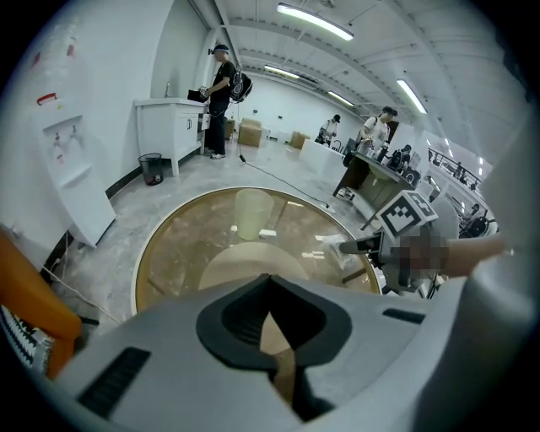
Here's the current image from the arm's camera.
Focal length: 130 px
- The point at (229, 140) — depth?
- 9.7 feet.
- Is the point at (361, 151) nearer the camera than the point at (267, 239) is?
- No.
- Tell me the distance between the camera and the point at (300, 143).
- 16.8 feet.
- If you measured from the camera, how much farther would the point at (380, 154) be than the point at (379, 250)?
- 3.2 feet.
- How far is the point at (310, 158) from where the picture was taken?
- 10.1 feet.
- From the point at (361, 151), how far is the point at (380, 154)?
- 1.3 feet.
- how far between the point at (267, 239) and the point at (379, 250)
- 1.5 feet.
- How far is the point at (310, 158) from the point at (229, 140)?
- 6.9 feet.
